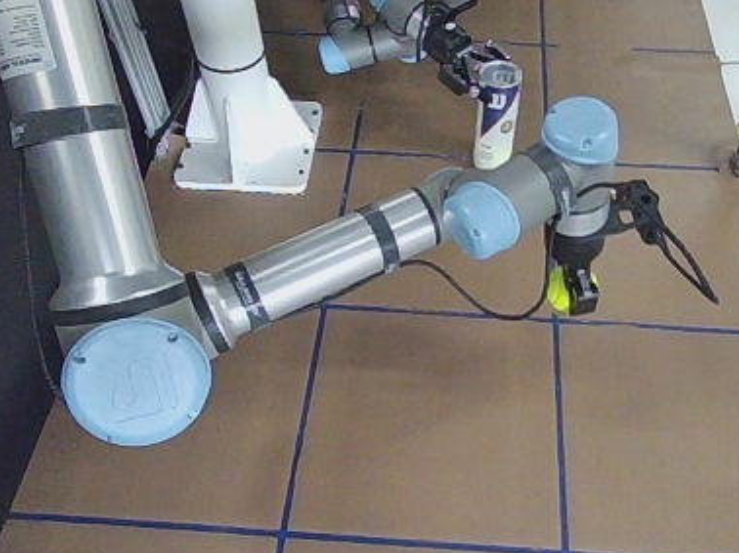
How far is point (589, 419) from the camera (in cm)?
113.2
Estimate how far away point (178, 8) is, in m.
1.209
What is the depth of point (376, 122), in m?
1.535
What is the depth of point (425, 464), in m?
1.083
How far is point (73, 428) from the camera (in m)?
1.116
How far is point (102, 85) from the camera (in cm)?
58.0
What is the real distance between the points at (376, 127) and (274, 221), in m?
0.330
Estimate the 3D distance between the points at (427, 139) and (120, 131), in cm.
98.1
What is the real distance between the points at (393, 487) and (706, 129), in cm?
102.8
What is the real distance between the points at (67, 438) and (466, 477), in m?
0.612
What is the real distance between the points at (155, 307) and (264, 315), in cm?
18.9
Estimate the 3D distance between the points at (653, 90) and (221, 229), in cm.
98.6
